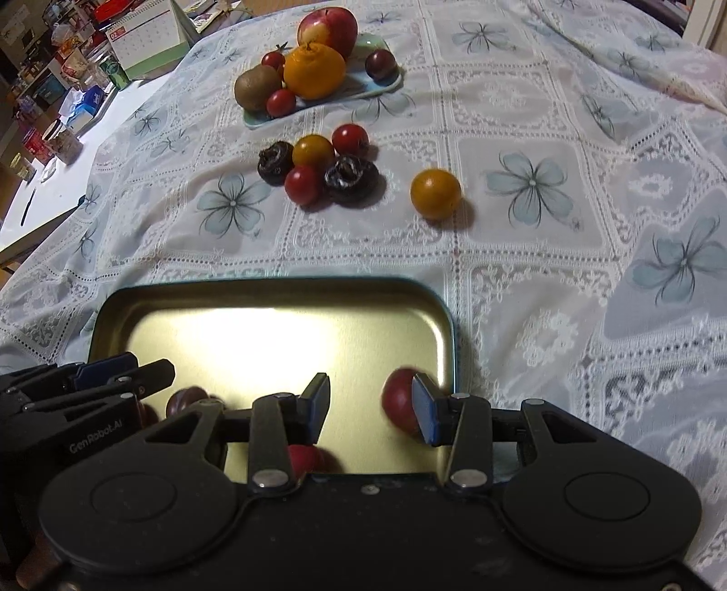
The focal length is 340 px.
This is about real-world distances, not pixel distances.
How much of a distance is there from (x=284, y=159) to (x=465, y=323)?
21.4cm

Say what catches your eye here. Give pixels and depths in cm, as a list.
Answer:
- small red fruit [302, 457]: 18.1 cm

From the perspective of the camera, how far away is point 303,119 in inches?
12.54

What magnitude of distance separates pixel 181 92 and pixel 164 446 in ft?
2.055

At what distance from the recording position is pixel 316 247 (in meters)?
0.263

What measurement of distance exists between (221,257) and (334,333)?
12.8 centimetres

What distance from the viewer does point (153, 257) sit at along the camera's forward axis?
27.3 centimetres

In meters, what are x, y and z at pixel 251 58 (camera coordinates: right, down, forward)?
(-0.182, -0.362, 0.390)

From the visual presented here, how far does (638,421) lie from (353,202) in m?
0.249

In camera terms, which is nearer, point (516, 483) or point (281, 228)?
point (516, 483)

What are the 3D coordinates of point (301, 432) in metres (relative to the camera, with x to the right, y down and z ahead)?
(-0.021, 0.040, 0.095)

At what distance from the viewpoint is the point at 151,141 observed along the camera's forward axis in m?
0.401

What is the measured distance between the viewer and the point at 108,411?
107 millimetres

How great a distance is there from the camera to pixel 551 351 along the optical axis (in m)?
0.205

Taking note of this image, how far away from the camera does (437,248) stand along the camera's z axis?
24.3 centimetres

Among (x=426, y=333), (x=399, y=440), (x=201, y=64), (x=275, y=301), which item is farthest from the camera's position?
(x=201, y=64)

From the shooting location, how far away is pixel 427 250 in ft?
0.804

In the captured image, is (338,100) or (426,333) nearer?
(426,333)
